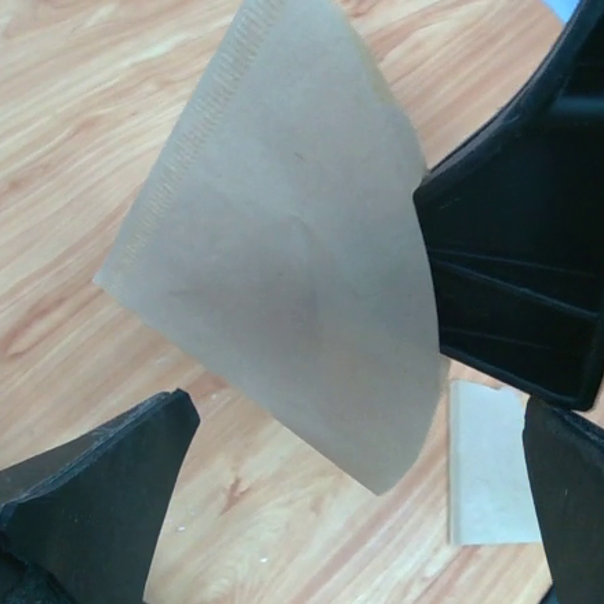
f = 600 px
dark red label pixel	Dark red label not found
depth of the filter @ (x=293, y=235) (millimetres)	147
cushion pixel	Not in the image
